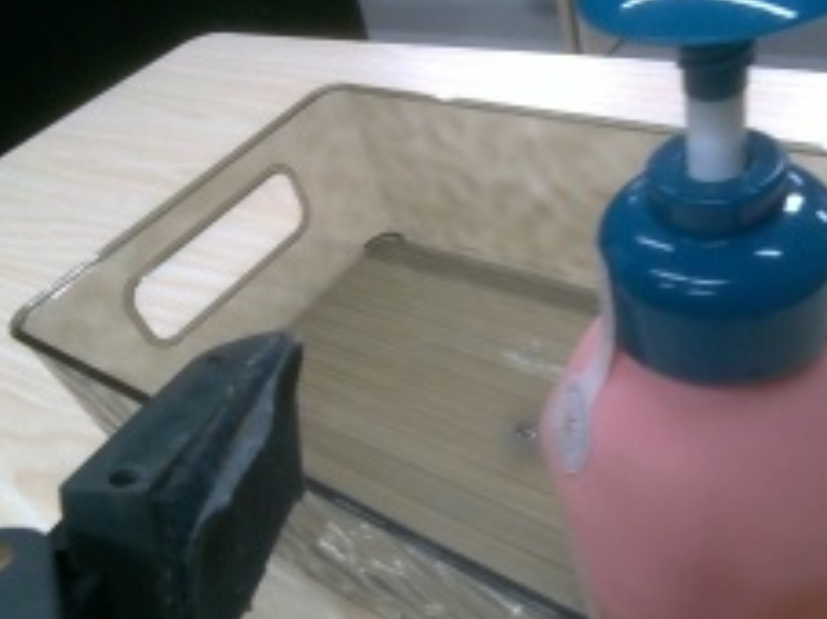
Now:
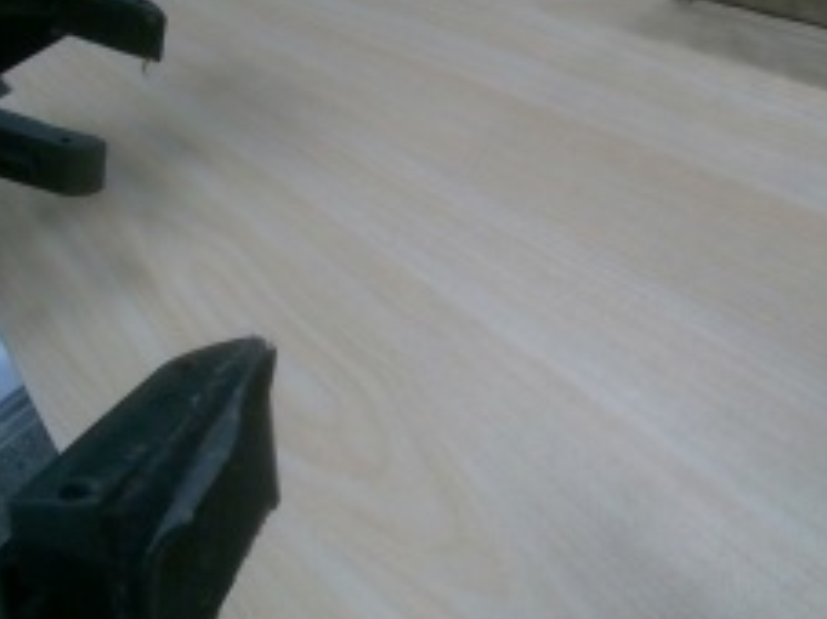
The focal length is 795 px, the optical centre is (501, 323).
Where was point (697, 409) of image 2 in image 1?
out of view
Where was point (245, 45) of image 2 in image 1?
out of view
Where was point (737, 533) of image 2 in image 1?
out of view
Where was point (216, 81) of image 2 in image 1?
out of view
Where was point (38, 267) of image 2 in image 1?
out of view
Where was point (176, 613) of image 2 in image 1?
on the gripper
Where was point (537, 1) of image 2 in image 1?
[16, 469]
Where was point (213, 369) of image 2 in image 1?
on the gripper
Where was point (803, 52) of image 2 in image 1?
hidden
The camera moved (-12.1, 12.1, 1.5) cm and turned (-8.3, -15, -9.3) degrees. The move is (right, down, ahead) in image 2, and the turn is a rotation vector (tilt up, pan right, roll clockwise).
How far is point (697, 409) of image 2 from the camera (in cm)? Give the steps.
Same point in image 1: out of view, so can't triangulate
Depth by eye ≈ 18.1 cm
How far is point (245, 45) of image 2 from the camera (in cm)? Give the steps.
Same point in image 1: out of view, so can't triangulate
Depth by eye ≈ 38.7 cm
